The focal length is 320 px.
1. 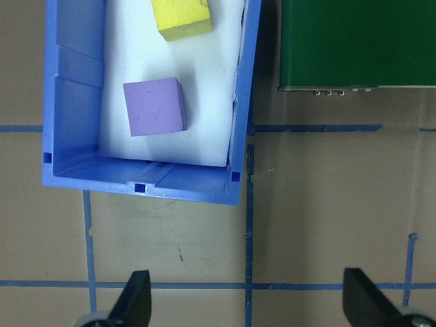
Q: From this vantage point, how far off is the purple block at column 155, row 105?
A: 351 mm.
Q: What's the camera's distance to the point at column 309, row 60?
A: 361 mm.
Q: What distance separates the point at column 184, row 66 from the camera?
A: 399 mm.
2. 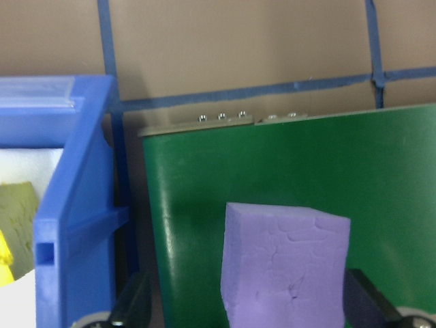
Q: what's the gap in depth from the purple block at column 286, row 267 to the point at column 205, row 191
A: 57 mm.
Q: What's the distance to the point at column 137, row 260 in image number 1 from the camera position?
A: 479 mm.
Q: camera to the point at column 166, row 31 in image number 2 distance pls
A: 281 mm.
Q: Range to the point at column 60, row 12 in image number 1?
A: 302 mm.
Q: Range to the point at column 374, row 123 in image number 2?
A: 220 mm.
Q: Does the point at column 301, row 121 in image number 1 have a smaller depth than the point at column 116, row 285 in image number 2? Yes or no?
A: No.
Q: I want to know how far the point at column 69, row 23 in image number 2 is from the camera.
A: 278 mm.
